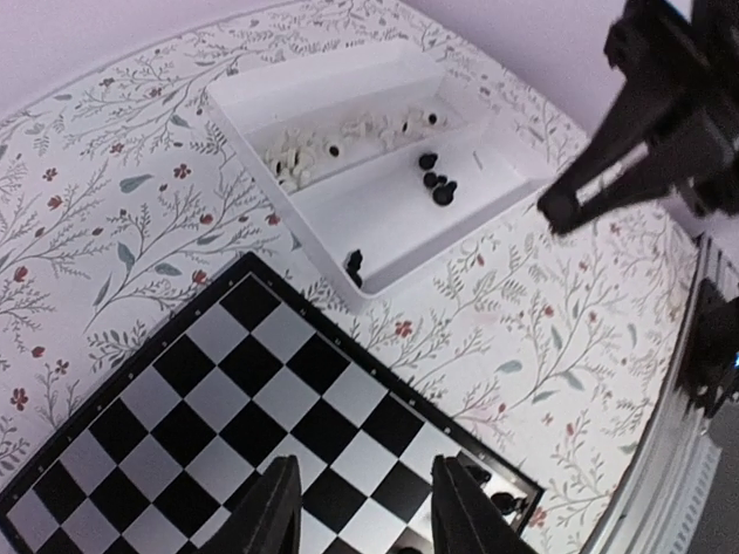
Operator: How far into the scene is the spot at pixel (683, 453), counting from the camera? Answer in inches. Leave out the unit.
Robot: 11.7
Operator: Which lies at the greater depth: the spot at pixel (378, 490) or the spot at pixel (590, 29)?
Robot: spot at pixel (590, 29)
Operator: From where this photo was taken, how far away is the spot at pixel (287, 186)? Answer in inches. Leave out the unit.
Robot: 12.6
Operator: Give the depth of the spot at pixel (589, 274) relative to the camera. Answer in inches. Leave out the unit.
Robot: 14.7
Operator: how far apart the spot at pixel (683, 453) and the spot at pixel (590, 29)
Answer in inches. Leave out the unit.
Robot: 22.1
